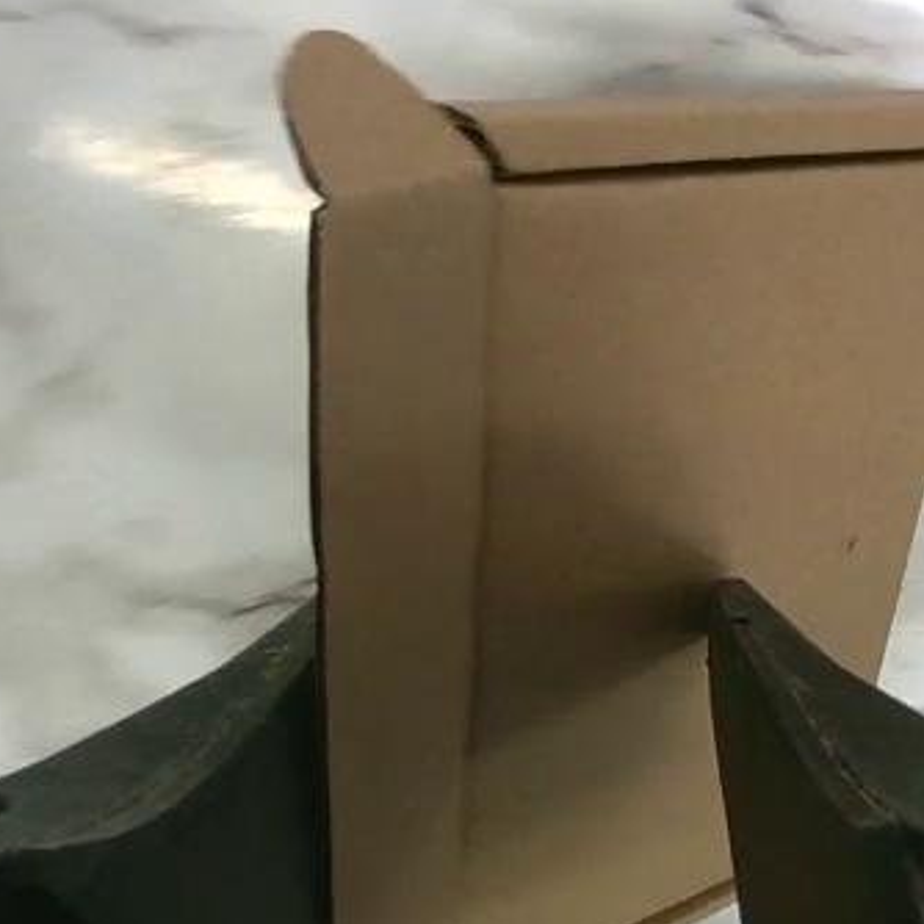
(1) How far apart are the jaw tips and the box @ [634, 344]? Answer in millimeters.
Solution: 43 millimeters
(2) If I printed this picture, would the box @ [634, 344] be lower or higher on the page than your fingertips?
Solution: higher
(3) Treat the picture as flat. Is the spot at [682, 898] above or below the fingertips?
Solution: below
